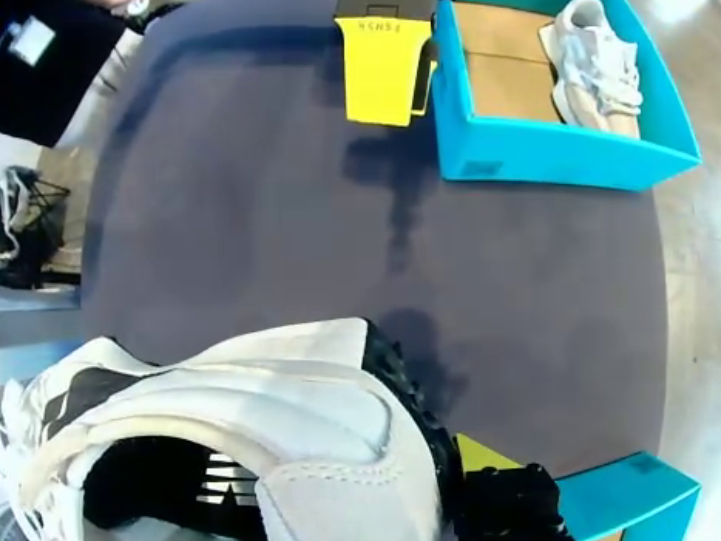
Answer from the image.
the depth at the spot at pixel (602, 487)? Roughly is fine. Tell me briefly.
It's roughly 10 inches from the lens.
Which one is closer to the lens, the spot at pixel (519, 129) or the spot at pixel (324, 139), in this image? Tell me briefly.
It's the spot at pixel (519, 129).
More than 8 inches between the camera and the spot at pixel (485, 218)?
Yep
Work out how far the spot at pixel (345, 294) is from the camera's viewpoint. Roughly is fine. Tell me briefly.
15 inches from the camera.
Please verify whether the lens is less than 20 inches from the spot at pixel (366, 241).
Yep
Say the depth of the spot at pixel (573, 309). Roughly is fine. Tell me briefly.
Depth: 13 inches.
